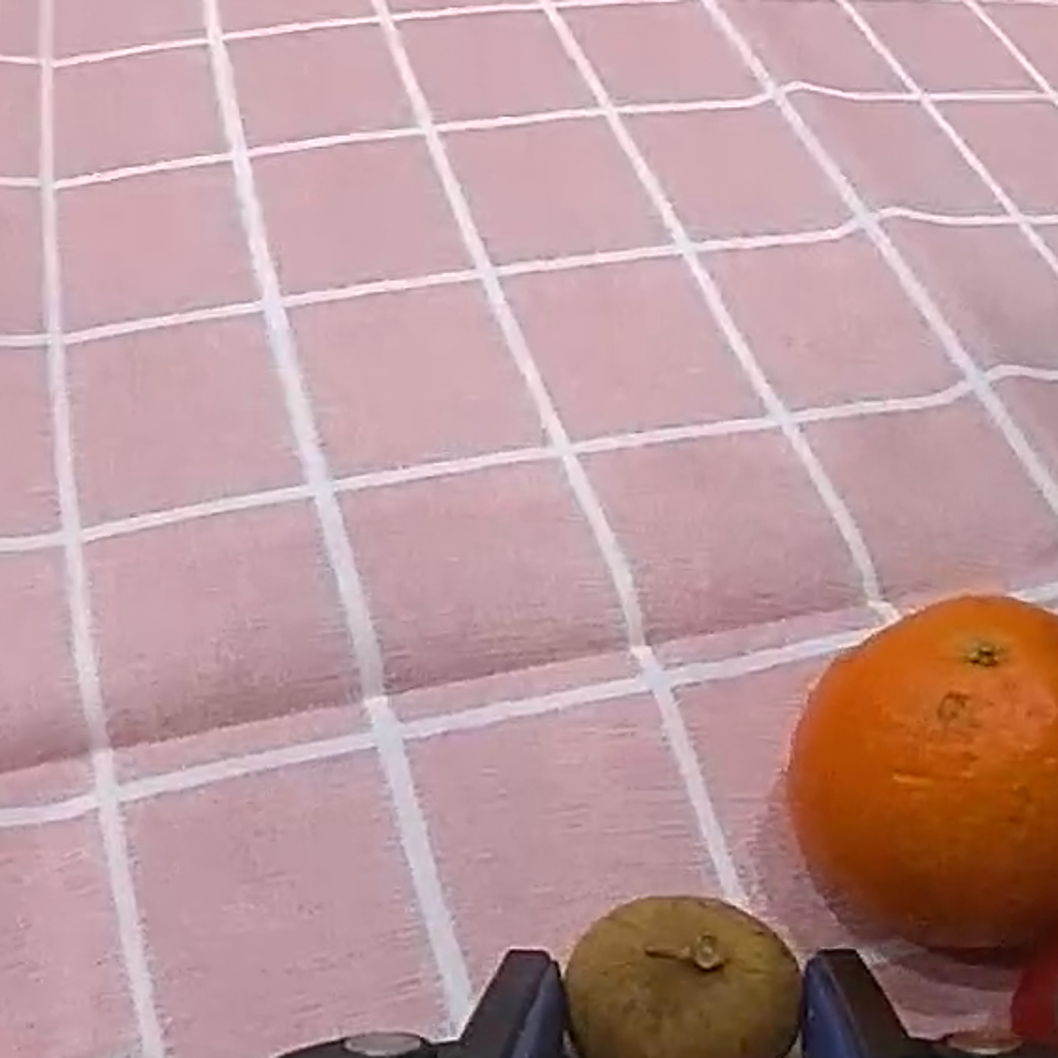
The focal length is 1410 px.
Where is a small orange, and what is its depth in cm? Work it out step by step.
Position in the image: (968, 767)
Endpoints: (880, 632), (1056, 923)
Size in the image = √((1056 − 880)² + (923 − 632)²) = 340 px
Real size ≈ 4.2 cm
Depth = focal length × real size / size in the image = 1410 × 4.2 / 340 = 17.4 cm
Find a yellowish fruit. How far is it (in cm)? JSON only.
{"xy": [674, 989], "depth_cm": 15.7}
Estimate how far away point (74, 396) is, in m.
0.212
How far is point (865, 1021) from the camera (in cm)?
13.5
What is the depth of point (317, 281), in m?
0.237
